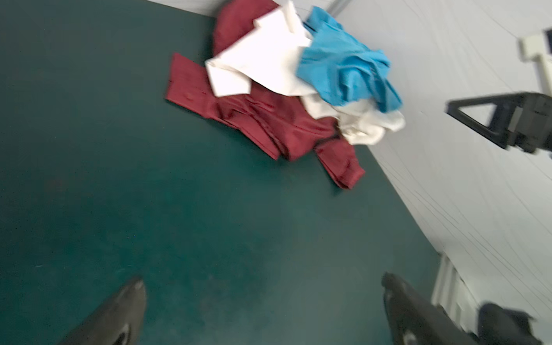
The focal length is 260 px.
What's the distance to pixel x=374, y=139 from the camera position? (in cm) 55.2 centimetres.
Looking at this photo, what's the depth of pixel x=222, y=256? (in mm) 328 millimetres.
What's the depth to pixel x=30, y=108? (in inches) 9.9 inches.
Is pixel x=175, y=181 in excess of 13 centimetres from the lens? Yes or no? Yes.
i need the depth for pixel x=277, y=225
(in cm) 41.0 centimetres.
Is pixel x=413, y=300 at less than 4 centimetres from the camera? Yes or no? No.
